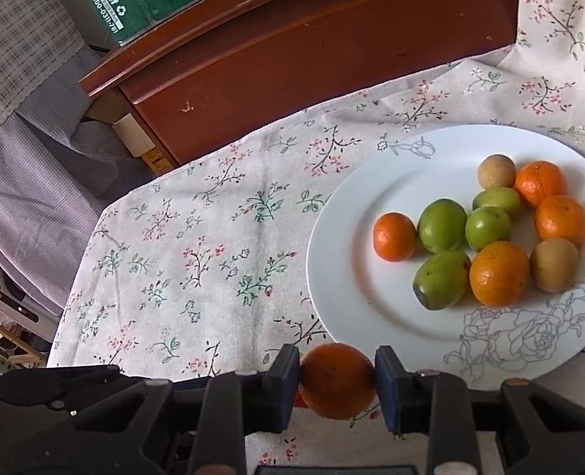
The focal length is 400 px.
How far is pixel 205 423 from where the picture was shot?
0.238 feet

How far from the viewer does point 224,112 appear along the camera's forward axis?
427mm

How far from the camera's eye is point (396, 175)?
0.29 m

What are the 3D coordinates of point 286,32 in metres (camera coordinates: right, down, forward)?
(-0.010, -0.193, 0.349)

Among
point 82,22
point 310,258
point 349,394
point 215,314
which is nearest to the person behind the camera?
point 349,394

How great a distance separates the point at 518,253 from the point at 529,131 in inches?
5.00

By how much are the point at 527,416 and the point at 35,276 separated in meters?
0.80

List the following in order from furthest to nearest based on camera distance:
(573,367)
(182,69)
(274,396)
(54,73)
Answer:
(54,73) > (182,69) > (573,367) > (274,396)

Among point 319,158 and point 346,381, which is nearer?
point 346,381

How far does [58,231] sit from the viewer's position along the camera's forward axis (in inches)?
25.15

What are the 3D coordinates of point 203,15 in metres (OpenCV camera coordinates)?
(-0.084, -0.200, 0.325)

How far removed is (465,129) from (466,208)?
76 millimetres

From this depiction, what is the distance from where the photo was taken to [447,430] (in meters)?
0.07

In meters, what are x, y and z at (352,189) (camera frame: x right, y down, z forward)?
(0.044, -0.035, 0.299)

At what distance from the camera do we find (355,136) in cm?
34.9

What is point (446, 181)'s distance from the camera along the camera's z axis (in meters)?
0.28

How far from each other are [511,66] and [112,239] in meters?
0.48

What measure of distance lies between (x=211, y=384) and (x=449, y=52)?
14.77 inches

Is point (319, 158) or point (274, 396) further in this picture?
point (319, 158)

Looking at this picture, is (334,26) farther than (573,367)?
Yes

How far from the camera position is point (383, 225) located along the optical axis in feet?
0.80

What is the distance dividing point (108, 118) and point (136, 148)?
7.7cm

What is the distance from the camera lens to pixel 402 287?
0.24m
